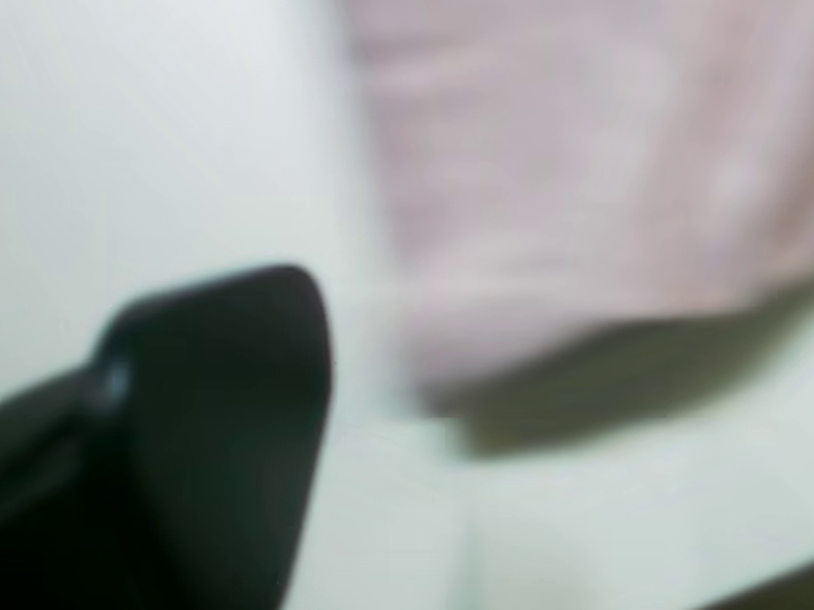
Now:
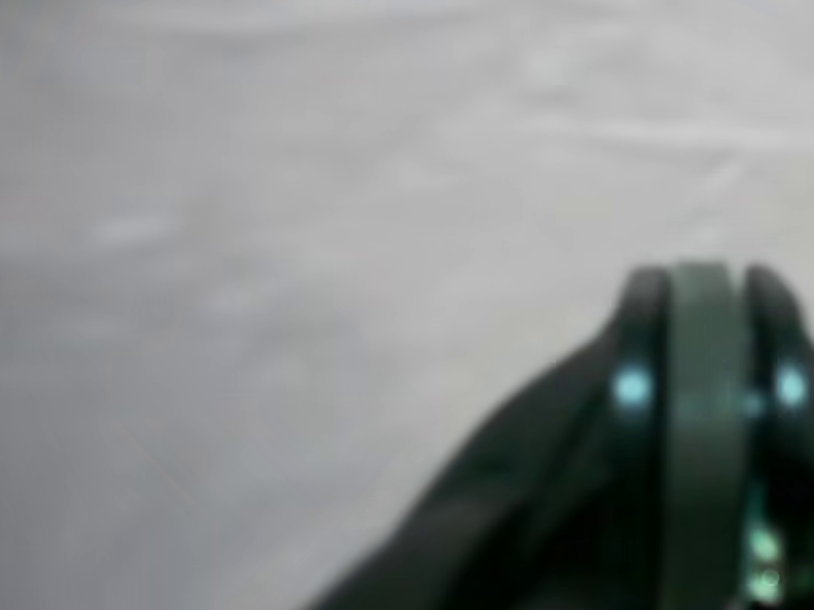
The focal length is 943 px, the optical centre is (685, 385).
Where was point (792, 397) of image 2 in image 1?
on the gripper
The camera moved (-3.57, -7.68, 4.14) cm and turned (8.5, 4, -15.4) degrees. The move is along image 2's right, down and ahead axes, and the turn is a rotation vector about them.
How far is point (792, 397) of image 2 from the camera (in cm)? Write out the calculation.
Same point in image 1: it moves with the camera, so can't triangulate
Estimated depth ≈ 9.7 cm
